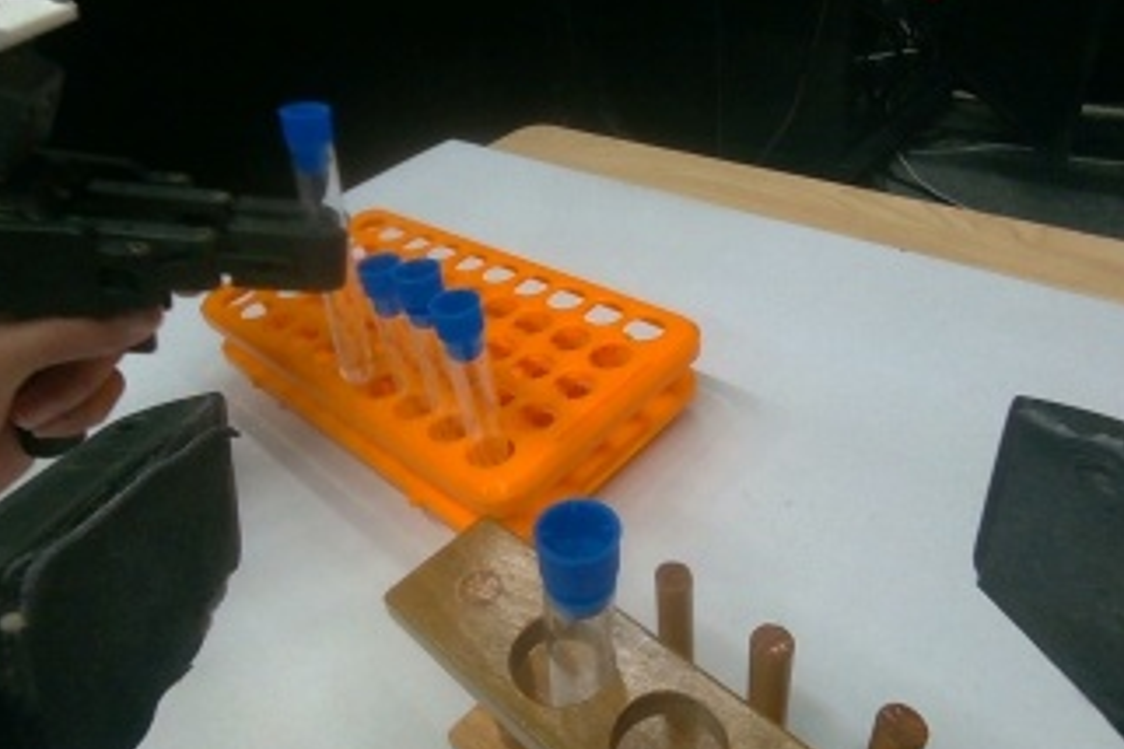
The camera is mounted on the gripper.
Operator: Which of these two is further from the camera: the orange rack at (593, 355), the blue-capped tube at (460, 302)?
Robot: the orange rack
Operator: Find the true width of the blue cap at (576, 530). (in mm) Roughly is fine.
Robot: around 14 millimeters
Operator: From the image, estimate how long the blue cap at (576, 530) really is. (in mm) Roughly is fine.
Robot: around 22 millimeters
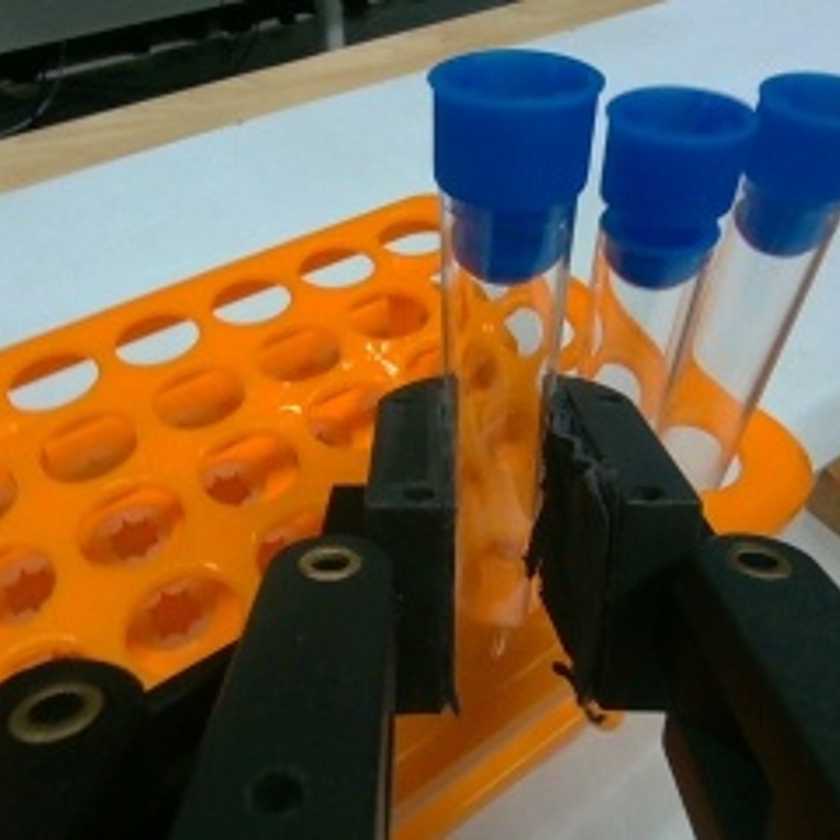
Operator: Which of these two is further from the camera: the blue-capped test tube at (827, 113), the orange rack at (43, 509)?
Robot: the orange rack
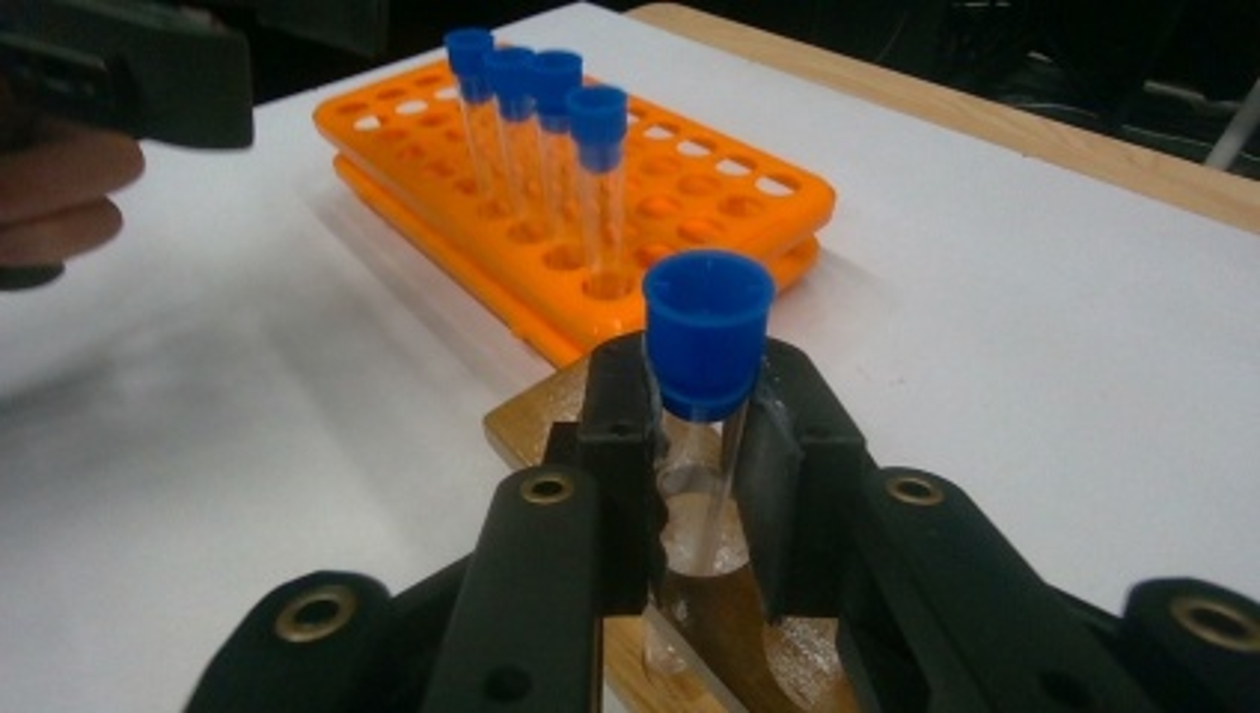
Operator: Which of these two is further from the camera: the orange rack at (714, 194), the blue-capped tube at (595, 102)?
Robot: the orange rack
